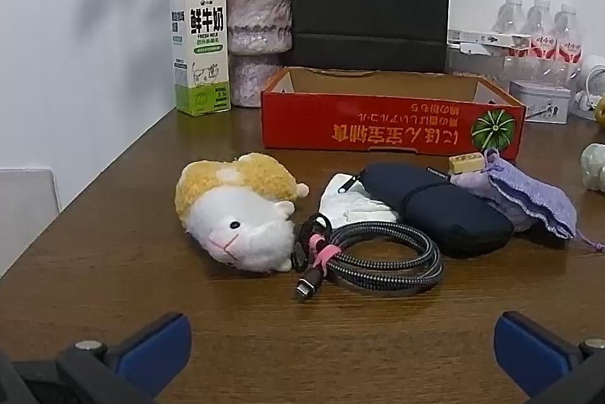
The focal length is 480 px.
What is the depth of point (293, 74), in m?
0.763
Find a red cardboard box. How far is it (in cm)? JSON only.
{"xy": [442, 114], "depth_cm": 55.9}
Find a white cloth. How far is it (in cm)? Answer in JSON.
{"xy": [350, 207], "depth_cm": 40.2}
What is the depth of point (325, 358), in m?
0.253
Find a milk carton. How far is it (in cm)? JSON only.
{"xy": [198, 2], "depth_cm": 67.1}
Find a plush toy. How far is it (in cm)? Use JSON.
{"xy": [237, 207], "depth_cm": 31.9}
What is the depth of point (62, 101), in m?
0.873
